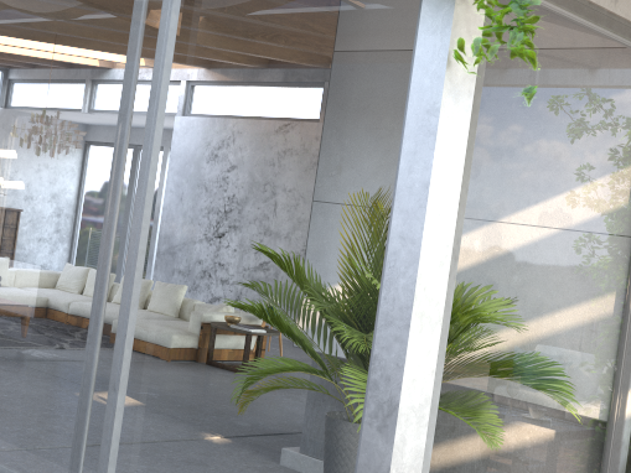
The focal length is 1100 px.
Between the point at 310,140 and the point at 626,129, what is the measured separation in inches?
66.2

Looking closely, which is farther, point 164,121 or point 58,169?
point 58,169

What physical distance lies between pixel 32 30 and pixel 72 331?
1.71m

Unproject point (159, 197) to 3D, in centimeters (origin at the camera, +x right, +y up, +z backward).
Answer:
(-75, 19, -525)

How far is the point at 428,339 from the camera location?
4.24 m

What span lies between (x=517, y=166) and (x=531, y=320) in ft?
2.30

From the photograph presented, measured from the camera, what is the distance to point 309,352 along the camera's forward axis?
15.0 feet

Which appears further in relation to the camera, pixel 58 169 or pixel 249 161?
pixel 58 169

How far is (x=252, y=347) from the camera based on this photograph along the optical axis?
477 cm

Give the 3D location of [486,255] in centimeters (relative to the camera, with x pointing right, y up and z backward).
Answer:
(70, -8, -459)

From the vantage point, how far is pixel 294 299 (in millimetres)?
4640

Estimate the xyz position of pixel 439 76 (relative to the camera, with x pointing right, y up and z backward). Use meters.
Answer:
(0.46, 0.60, -4.15)

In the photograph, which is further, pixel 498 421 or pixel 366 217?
pixel 498 421

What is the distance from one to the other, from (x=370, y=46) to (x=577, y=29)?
1038mm

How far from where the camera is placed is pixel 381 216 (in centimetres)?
439

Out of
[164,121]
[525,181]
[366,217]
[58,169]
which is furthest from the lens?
[58,169]

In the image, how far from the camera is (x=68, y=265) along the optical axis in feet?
18.1

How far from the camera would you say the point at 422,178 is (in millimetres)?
4164

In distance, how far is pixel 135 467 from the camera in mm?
5188

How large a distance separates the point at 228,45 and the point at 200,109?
33 cm

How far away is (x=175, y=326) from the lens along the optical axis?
201 inches

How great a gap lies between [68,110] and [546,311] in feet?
8.48

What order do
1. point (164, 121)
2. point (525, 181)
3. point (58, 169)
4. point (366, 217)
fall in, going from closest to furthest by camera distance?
point (366, 217), point (525, 181), point (164, 121), point (58, 169)
